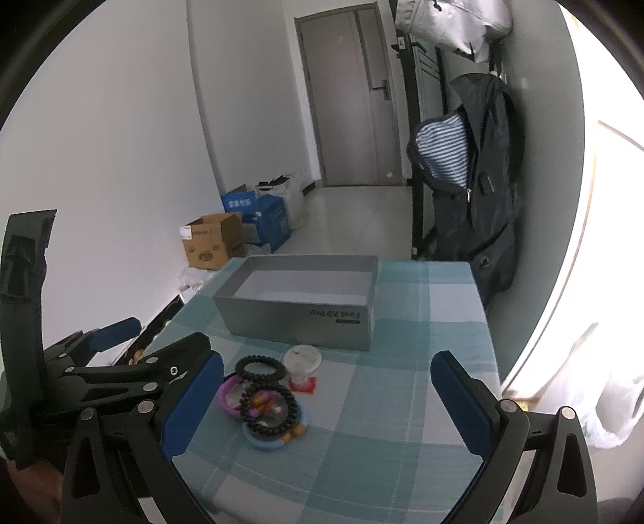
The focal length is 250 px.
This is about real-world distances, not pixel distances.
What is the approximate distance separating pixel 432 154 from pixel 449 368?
0.39 meters

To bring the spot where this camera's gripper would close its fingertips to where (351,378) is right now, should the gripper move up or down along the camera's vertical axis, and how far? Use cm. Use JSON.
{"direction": "down", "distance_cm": 5.9}

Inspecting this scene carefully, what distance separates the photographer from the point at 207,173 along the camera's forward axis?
3.768 ft

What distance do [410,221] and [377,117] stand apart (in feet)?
4.01

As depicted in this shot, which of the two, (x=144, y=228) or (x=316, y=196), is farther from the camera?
(x=316, y=196)

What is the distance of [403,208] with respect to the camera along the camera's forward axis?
1.74 metres

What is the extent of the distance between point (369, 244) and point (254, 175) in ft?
3.10

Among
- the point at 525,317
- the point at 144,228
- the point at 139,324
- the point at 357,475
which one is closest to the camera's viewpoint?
the point at 357,475

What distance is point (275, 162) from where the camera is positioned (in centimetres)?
178.2

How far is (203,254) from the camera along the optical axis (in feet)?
3.35

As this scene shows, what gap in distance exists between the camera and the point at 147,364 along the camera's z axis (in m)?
0.09

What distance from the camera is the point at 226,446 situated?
0.564 ft

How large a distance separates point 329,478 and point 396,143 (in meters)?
2.46

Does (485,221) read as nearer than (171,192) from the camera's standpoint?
Yes

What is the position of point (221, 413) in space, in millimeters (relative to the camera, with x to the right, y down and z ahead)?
(-106, 132, 202)

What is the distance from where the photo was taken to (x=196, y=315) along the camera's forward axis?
339 millimetres

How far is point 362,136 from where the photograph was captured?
210.6cm

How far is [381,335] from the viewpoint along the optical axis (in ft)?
0.87

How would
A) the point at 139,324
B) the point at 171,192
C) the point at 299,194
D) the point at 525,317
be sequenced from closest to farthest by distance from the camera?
1. the point at 139,324
2. the point at 525,317
3. the point at 171,192
4. the point at 299,194

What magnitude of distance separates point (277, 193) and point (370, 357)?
1.39 m

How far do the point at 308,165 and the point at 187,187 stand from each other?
1554 millimetres

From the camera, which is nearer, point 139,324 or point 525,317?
point 139,324

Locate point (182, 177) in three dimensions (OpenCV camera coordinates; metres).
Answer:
(-0.721, -0.500, 0.994)

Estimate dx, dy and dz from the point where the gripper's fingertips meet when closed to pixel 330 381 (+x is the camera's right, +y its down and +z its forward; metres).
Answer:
(0.000, 0.062, 0.097)

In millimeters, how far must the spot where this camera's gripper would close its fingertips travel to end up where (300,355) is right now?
138

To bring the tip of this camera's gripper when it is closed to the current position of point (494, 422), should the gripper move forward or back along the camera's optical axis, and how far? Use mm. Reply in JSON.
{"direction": "back", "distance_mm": 75}

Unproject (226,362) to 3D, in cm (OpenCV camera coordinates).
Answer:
(-12.1, 9.7, 26.2)
